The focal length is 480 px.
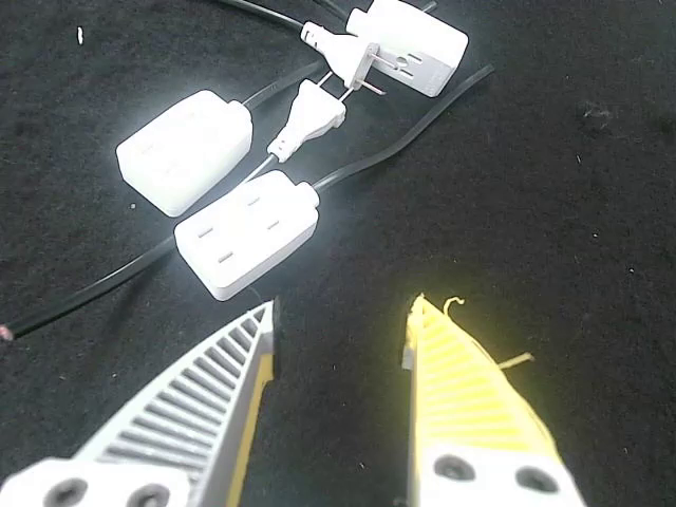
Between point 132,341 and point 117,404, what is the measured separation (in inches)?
0.82

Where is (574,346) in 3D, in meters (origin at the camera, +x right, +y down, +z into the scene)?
(0.105, 0.042, 0.203)

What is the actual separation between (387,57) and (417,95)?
2.6 centimetres

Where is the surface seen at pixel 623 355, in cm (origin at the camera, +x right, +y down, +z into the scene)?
(12.7, 4.7, 20.6)

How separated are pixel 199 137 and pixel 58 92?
70 mm

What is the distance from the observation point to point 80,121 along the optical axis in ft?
0.657

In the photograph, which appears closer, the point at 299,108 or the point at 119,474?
the point at 119,474

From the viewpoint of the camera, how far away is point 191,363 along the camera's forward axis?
3.87 inches

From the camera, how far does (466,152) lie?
0.236 m

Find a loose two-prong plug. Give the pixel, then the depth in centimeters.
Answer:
(338, 52), 22.5 centimeters

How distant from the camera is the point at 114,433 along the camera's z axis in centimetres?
8.0

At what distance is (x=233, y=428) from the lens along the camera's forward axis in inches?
3.44

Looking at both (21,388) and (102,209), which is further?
(102,209)

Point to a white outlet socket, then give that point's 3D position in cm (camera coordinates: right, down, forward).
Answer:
[246,231], at (-2.9, -0.5, 17.5)

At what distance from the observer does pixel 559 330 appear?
0.673ft

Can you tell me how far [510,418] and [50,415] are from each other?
142 mm

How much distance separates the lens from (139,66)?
21.7 centimetres

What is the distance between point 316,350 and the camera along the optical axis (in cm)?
18.1

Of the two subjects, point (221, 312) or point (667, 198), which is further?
point (667, 198)
